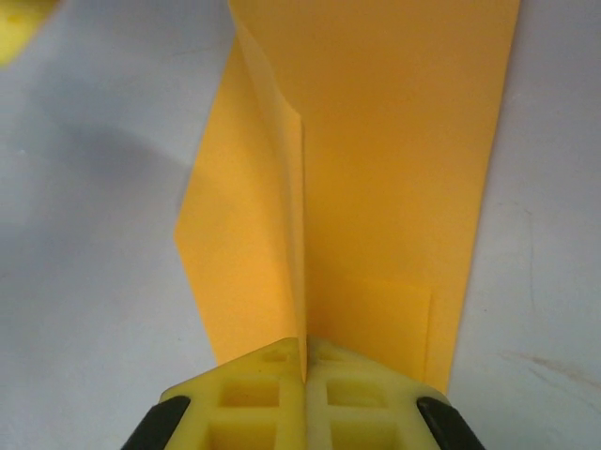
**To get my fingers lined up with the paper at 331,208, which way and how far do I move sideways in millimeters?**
8 mm right

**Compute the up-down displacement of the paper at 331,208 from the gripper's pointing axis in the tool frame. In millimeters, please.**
29 mm up

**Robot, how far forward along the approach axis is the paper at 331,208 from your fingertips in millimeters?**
roughly 27 mm

